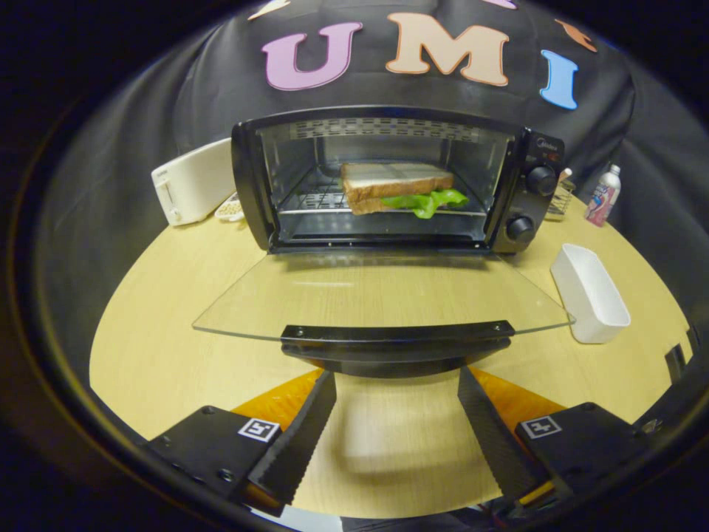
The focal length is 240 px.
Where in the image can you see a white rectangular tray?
(590, 293)

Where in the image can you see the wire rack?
[314,202]

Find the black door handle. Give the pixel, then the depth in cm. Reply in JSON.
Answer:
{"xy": [396, 340], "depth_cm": 11.9}

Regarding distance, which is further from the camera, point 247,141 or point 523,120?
point 523,120

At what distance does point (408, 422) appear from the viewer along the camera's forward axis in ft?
0.48

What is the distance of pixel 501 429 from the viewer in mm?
59

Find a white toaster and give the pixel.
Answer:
(193, 183)

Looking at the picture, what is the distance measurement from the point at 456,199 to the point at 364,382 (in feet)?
0.71

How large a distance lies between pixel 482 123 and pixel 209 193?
1.575 ft

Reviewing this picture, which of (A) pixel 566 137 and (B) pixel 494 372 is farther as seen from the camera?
(A) pixel 566 137

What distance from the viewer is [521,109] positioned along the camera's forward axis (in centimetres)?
44.7

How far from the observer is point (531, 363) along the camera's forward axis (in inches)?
6.59

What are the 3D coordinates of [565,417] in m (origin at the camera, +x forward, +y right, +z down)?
(0.046, 0.076, 0.067)

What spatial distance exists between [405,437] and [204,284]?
0.976 feet

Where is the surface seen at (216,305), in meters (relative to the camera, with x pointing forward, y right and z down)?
(0.245, -0.163, 0.049)

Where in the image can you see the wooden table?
(167, 309)

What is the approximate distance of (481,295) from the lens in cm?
23.6

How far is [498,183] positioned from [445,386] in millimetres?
238

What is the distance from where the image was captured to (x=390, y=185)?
223 millimetres

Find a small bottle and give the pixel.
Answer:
[603,195]

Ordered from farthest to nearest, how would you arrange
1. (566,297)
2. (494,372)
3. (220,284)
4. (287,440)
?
(220,284) → (566,297) → (494,372) → (287,440)

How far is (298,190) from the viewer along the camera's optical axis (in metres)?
0.32

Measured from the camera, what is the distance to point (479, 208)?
0.26 meters
